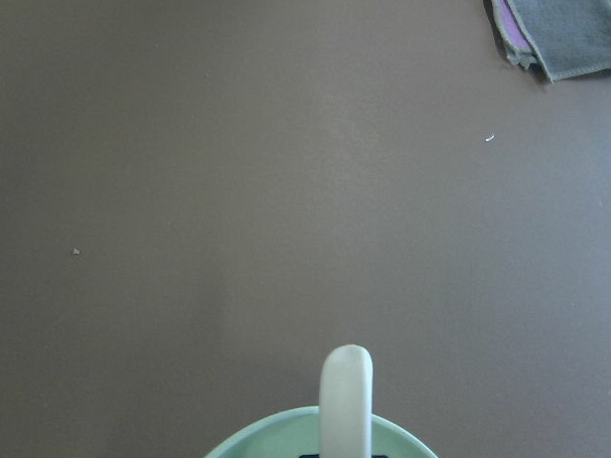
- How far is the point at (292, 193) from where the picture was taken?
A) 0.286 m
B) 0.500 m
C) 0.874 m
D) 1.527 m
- A) 0.286 m
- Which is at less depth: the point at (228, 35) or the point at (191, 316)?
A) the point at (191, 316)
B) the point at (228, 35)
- A) the point at (191, 316)
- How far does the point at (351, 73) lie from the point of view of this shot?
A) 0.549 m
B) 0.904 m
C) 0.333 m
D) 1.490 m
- C) 0.333 m
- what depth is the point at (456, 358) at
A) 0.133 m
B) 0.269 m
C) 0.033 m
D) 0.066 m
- B) 0.269 m
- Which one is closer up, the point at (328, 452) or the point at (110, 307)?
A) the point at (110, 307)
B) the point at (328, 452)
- B) the point at (328, 452)
